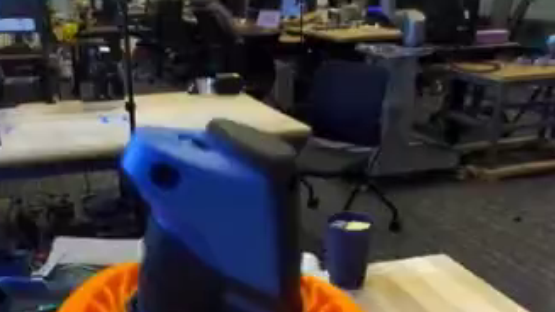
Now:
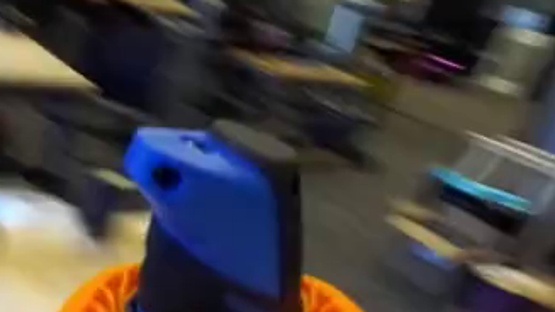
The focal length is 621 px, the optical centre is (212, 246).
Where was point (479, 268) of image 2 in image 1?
out of view
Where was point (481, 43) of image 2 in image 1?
out of view
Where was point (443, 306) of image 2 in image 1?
out of view
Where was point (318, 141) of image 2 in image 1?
out of view
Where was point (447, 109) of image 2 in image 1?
out of view
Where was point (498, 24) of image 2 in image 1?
out of view
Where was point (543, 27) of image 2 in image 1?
out of view
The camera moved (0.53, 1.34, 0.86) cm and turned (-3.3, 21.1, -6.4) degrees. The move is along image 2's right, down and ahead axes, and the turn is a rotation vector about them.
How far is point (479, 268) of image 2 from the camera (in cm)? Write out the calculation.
Match in image 1: out of view, so can't triangulate
Depth by eye ~ 307.5 cm
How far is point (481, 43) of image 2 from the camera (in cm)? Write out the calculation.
Match in image 1: out of view, so can't triangulate
Depth by eye ~ 537.3 cm
